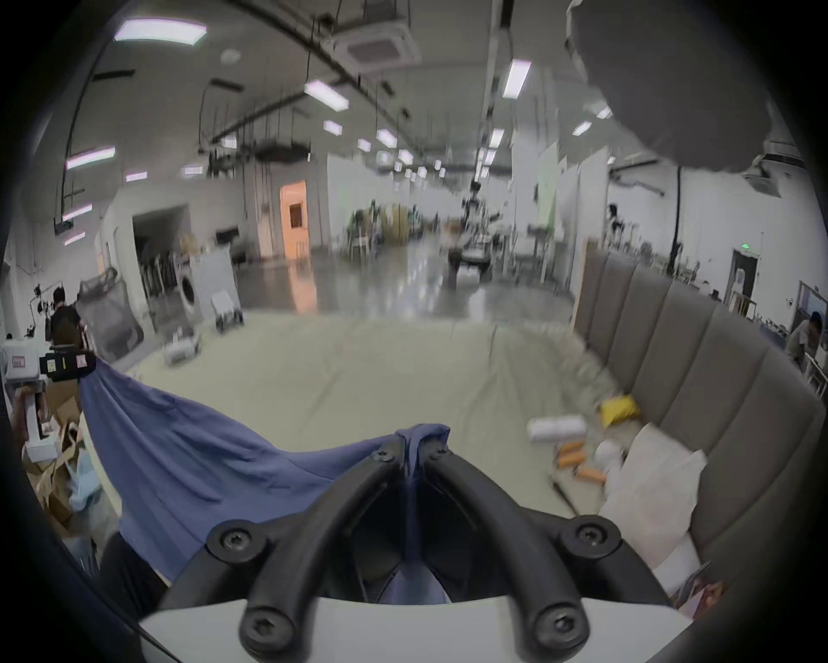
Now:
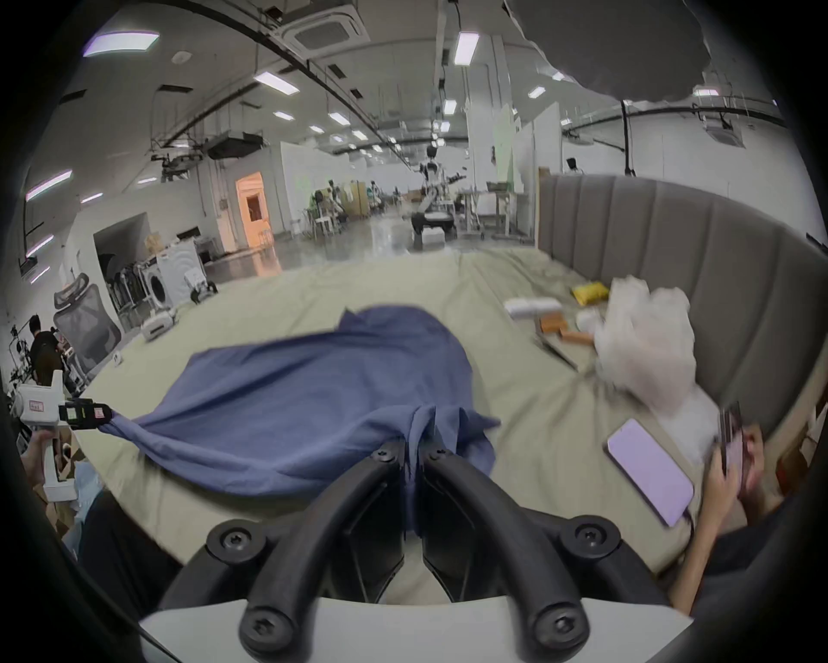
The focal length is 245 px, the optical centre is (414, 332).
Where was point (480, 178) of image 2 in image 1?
[520, 218]
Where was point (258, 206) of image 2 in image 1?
[300, 215]
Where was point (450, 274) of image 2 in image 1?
[480, 362]
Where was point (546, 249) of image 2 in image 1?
[583, 331]
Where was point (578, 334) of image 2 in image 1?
[592, 471]
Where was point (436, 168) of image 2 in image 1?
[478, 204]
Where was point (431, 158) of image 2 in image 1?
[474, 193]
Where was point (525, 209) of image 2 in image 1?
[562, 257]
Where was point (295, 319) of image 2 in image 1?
[316, 395]
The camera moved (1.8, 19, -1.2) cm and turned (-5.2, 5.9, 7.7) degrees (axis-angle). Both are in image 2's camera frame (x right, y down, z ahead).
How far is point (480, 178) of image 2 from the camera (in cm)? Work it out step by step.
Match in image 1: (520, 218)
Lens distortion: too large to triangulate
Depth by eye ≈ 476.8 cm
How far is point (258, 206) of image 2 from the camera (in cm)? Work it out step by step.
Match in image 1: (300, 215)
Lens distortion: too large to triangulate
Depth by eye ≈ 561.0 cm
